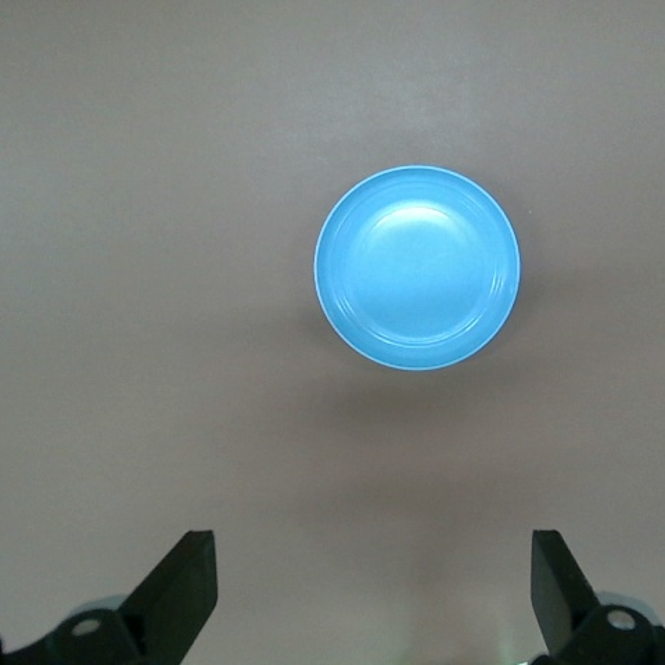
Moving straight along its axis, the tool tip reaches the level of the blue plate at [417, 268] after 37.9 cm.
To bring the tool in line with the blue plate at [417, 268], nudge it right.
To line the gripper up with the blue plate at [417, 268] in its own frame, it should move 1.8 cm to the right and 9.9 cm up.
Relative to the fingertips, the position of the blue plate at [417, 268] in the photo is higher.
